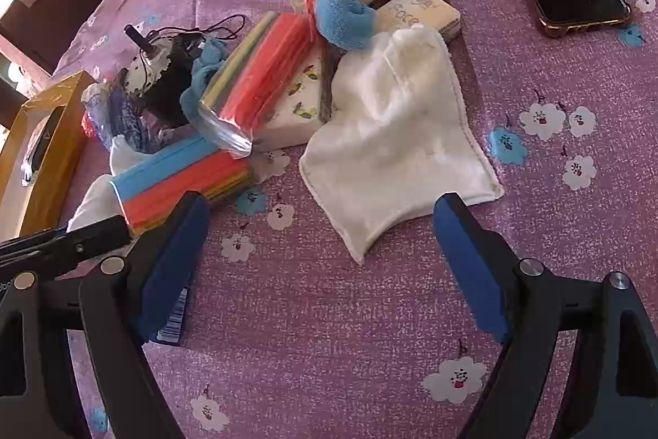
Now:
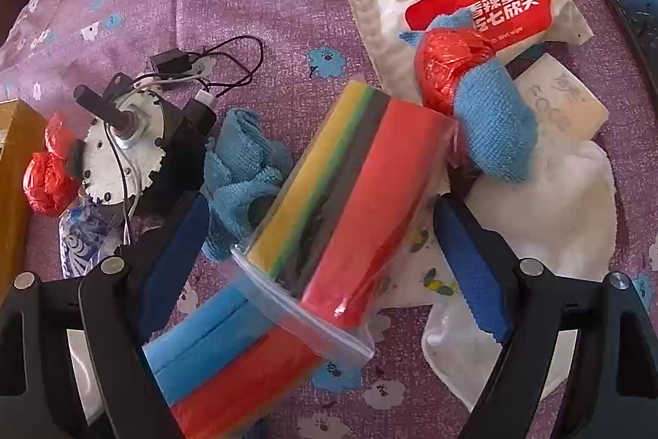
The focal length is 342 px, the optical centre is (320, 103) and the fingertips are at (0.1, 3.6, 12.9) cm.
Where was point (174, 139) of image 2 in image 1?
[176, 52]
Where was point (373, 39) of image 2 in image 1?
out of view
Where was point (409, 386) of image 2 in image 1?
[297, 208]
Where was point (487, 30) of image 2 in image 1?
out of view
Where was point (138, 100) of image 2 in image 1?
[162, 41]
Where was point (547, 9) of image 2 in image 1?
out of view
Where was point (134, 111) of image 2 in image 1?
[158, 45]
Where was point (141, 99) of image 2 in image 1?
[164, 41]
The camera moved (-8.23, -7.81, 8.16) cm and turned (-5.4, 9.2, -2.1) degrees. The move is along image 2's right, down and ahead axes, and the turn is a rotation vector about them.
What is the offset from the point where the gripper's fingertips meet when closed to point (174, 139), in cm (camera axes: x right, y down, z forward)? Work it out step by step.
In image 1: (176, 52)
Lens distortion: small
Corrected for the turn = (176, 52) rotated by (5.4, -9.2, 2.1) degrees = (105, 5)
Disparity in y = 5 - 139 = -134 px
Pixels from centre = 5 - 103 = -98 px
Depth = (focal length · move down - pixels from centre · move ahead) / disparity = (342 · (-7.81) - (-98) · 8.16) / (-134) = (-2671.02 - (-799.68)) / (-134) = -1871.34 / (-134) = 14.0 cm
Right of the camera ≈ -6.4 cm
Down from the camera ≈ 1.6 cm
Offset = (right, down, depth) - fingertips = (-6.4, 1.6, 14.0) - (0.1, 3.6, 12.9) = (-6.5, -2.0, 1.1) cm
If I closed now, would that point be between the fingertips? no
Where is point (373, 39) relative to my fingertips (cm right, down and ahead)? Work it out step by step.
In image 1: out of view, so can't triangulate
Estimated depth ≈ 16.3 cm
Right of the camera = (x - centre x) · depth / focal length = (373 - 320) · 16.3 / 342 = 2.5 cm
Down from the camera = (y - centre y) · depth / focal length = (39 - 103) · 16.3 / 342 = -3.1 cm
Offset = (right, down, depth) - fingertips = (2.5, -3.1, 16.3) - (0.1, 3.6, 12.9) = (2.4, -6.7, 3.4) cm
If I closed now, would that point be between the fingertips? no
